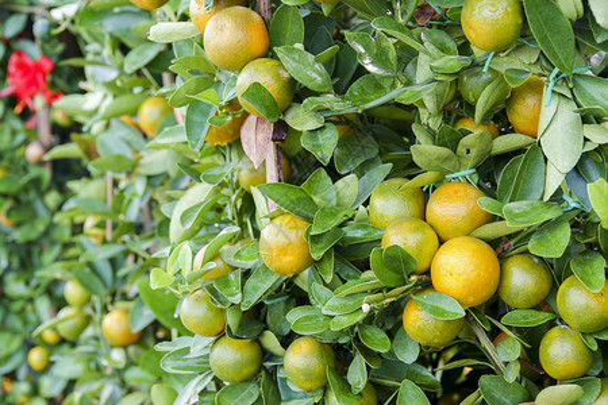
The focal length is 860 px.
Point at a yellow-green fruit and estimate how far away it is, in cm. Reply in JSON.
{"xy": [428, 326], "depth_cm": 51.9}
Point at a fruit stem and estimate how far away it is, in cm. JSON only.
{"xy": [485, 343], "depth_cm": 54.1}
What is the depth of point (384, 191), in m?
0.555
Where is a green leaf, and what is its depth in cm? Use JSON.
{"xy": [291, 199], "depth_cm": 54.9}
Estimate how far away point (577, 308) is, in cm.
50.6
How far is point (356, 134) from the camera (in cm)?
60.7
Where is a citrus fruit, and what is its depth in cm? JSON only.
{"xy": [466, 270], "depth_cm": 50.1}
